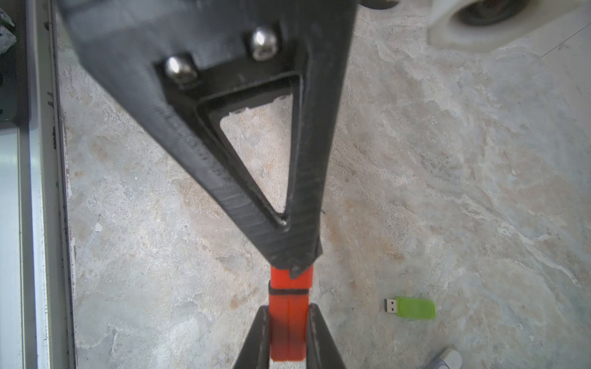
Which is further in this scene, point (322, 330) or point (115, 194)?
point (115, 194)

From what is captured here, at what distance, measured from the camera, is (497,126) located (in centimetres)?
30.6

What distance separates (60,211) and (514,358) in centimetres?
49.9

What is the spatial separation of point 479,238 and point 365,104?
0.214 metres

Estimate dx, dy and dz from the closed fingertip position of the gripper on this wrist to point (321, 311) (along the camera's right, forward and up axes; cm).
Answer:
(3.5, 11.7, -6.0)

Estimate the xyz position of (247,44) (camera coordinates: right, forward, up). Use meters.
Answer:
(-0.009, 0.048, 0.033)

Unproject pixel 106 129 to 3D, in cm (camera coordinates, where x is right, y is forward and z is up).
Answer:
(-19.7, 22.7, 6.8)

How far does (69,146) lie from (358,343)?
1.165 ft

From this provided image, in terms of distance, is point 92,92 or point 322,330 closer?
point 322,330

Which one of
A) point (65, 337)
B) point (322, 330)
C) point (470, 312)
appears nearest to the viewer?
point (322, 330)

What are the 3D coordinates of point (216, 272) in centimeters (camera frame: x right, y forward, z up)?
(-7.0, 20.8, -7.2)

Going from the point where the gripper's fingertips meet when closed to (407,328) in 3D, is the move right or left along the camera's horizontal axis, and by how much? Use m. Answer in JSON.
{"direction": "right", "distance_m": 0.127}

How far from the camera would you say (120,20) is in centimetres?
4.3

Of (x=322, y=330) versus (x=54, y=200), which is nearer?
(x=322, y=330)

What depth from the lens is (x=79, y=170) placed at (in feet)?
0.701

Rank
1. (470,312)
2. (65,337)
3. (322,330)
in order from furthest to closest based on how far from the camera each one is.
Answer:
1. (470,312)
2. (65,337)
3. (322,330)

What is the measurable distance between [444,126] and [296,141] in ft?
1.081

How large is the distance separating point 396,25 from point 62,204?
0.490 m

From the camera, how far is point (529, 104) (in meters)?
0.323

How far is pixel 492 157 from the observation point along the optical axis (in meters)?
0.291

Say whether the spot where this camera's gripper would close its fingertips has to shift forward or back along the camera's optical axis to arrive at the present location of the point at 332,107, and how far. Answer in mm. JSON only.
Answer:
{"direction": "back", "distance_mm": 39}

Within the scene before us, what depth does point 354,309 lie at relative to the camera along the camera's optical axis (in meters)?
0.217

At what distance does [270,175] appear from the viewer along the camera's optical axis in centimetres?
24.1

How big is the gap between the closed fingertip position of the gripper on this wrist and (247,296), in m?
0.126

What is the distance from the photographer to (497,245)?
259mm

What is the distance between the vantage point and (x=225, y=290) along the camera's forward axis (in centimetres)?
20.5

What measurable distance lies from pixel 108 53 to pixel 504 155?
42.8cm
